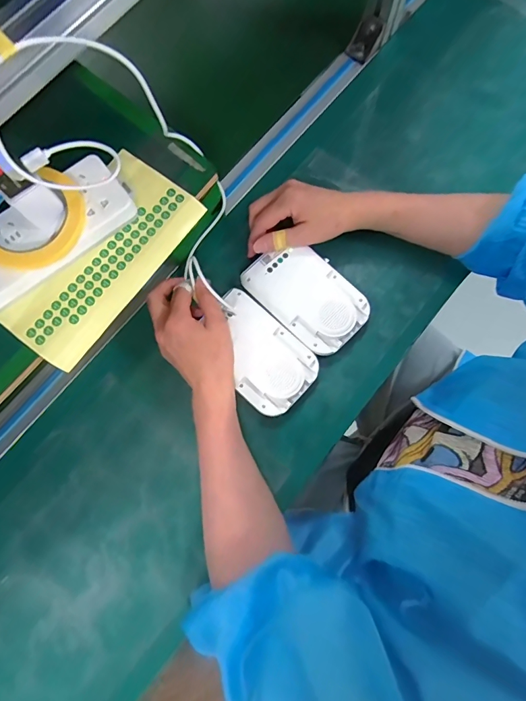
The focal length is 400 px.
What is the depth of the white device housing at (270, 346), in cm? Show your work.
Endpoints: (225, 296), (316, 379)
Actual size: about 14.8 cm
Size in the image = sqrt((316 - 225)^2 + (379 - 296)^2) = 123 px
Depth = focal length * actual size / size in the image = 400 * 14.8 / 123 = 48.1 cm
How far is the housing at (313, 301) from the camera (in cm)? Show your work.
Endpoints: (261, 255), (351, 338)
Actual size: about 15.1 cm
Size in the image = sqrt((351 - 261)^2 + (338 - 255)^2) = 122 px
Depth = focal length * actual size / size in the image = 400 * 15.1 / 122 = 49.5 cm
